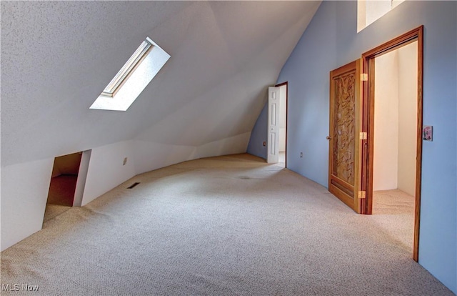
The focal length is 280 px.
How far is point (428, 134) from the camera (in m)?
2.12
